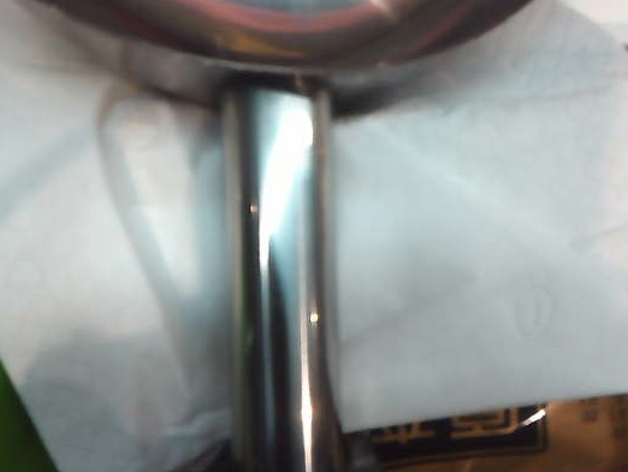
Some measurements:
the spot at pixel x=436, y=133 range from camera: 12 cm
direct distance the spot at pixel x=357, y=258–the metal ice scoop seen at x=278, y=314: 2 cm
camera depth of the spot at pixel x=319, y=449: 10 cm
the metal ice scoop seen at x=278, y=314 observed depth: 10 cm
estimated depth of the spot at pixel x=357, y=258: 11 cm
